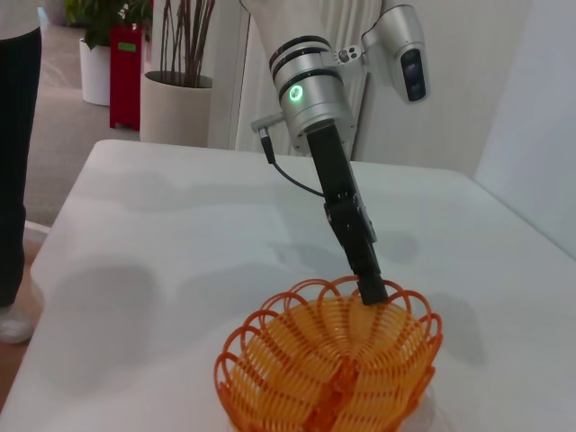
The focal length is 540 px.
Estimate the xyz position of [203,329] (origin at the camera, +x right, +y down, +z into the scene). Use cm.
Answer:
(-7.1, 8.9, 43.2)

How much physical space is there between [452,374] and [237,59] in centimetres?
177.4

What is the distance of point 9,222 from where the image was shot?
1.348 meters

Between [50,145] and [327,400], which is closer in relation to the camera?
[327,400]

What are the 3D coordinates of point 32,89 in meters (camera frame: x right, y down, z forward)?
(-0.583, -0.286, 1.231)

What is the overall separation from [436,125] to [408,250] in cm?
53.2

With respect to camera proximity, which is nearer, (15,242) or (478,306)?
(478,306)

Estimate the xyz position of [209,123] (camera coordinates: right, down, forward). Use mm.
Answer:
(-349, -387, 2256)

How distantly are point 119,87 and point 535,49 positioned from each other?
7.295 feet

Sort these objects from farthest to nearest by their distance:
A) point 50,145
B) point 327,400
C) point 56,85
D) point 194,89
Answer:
point 56,85
point 50,145
point 194,89
point 327,400

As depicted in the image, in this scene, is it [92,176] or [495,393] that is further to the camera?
[92,176]

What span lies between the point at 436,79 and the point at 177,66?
1.485 metres

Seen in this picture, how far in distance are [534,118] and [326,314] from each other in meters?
0.526

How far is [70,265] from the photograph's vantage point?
49.2 cm

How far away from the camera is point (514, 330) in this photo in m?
0.497

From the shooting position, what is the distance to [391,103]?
53.16 inches

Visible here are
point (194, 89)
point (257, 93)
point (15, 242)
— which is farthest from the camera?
point (194, 89)

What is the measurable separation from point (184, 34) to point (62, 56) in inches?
80.83

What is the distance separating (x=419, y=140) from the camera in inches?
45.38

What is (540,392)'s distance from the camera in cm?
42.1

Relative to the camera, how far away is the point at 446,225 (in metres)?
0.706

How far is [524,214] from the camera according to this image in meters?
0.771

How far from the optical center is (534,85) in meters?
0.778
